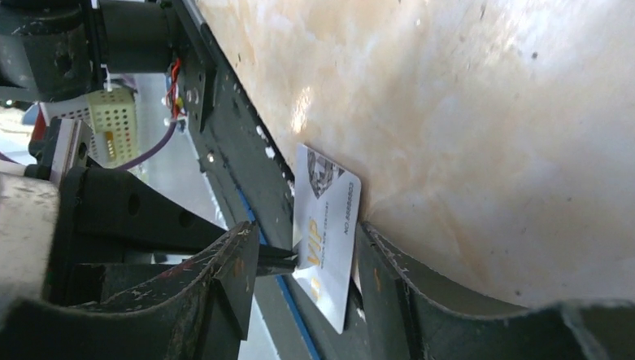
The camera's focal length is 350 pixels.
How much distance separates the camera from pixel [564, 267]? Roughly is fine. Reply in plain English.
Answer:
Pixel [564, 267] sits 9 centimetres from the camera.
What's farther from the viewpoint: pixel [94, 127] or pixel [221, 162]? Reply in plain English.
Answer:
In this photo, of pixel [94, 127] and pixel [221, 162], the more distant one is pixel [94, 127].
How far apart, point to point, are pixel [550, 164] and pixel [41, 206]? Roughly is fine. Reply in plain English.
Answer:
The segment joining pixel [550, 164] and pixel [41, 206] has a length of 11 centimetres.
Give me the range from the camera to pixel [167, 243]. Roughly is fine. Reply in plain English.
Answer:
The distance between the lens and pixel [167, 243] is 14 centimetres.
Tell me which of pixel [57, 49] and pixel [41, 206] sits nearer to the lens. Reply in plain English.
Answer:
In the depth comparison of pixel [57, 49] and pixel [41, 206], the closer one is pixel [41, 206].
